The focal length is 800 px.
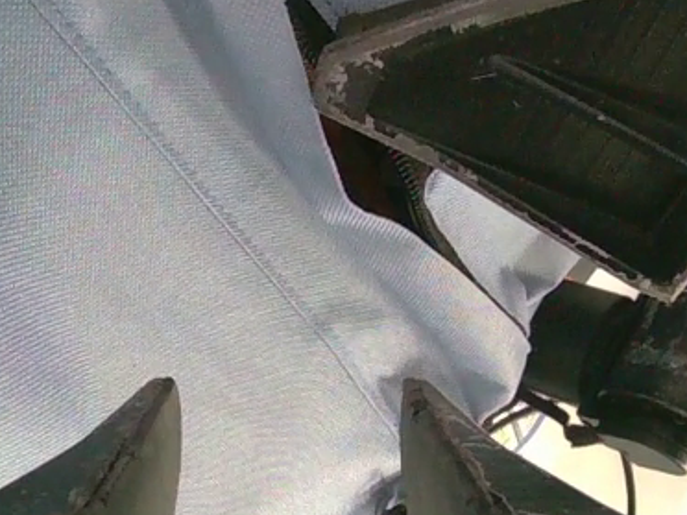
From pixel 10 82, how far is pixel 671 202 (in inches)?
5.12

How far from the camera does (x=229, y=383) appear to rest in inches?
8.63

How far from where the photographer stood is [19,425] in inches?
6.42

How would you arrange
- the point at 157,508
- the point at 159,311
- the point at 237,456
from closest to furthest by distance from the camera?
the point at 157,508 → the point at 159,311 → the point at 237,456

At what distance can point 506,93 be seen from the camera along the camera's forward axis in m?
0.155

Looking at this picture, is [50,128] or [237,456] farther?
[237,456]

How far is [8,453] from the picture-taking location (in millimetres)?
161

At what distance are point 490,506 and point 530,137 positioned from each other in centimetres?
9.0

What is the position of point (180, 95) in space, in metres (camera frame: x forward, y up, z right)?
(0.187, 0.038, -0.039)

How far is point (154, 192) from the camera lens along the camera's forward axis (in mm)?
187

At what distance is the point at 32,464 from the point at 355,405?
117mm

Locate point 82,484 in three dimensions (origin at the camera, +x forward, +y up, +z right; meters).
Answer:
(0.091, -0.027, -0.031)

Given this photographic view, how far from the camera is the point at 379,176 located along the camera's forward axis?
0.236 m

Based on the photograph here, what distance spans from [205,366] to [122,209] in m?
0.052

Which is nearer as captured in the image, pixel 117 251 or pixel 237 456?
pixel 117 251

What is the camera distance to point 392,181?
0.237 m

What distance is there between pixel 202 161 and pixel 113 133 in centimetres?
2.7

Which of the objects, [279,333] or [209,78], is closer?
[209,78]

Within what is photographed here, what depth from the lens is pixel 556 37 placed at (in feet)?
0.485

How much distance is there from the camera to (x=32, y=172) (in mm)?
160

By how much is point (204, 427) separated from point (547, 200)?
112 mm

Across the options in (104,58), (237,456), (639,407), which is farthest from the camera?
(639,407)

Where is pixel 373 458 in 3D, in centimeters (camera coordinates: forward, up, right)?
(27.6, -7.1, 1.0)
